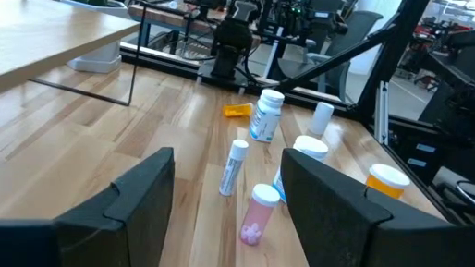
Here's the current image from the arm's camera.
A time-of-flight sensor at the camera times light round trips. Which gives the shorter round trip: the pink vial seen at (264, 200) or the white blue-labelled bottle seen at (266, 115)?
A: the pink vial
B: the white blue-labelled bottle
A
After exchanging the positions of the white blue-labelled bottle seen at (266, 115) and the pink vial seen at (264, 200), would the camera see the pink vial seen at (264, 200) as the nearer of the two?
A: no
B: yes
A
